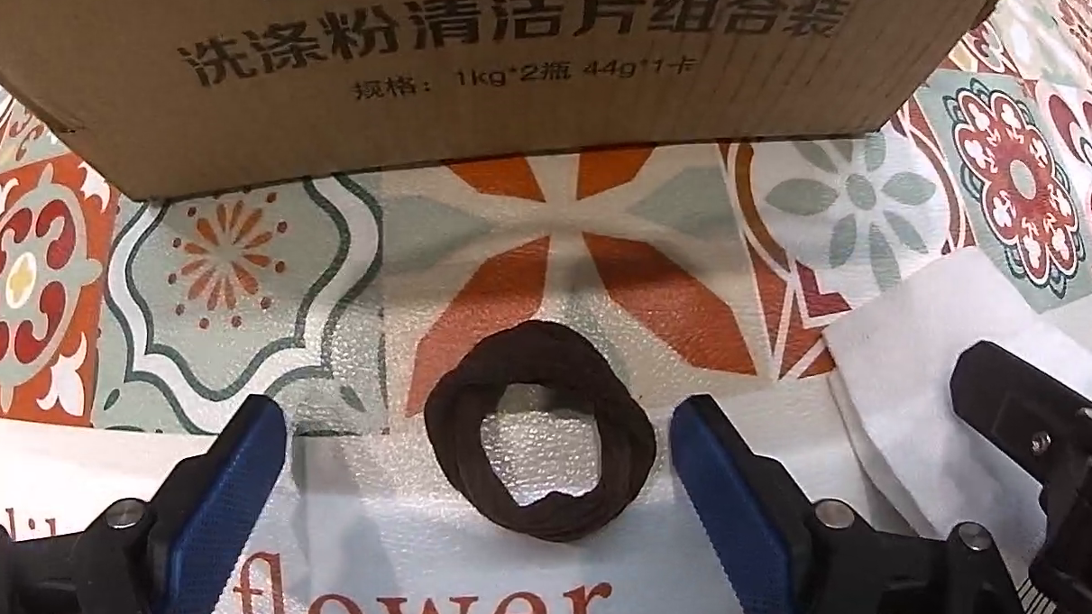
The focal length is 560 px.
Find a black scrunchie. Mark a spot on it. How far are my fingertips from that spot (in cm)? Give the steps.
Where the fingertips would meet: at (474, 398), depth ≈ 13.1 cm
Black scrunchie: at (545, 354), depth ≈ 11.8 cm
Ahead = object depth - fingertip depth = 11.8 - 13.1 = -1.3 cm
Right of the fingertips ≈ 1.5 cm
Down from the fingertips ≈ -1.3 cm
Total distance = sqrt(ahead^2 + right^2 + down^2) = sqrt((-1.3)^2 + 1.5^2 + (-1.3)^2) = 2.4 cm
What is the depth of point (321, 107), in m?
0.12
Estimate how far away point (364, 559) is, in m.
0.11
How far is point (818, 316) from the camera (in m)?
0.12
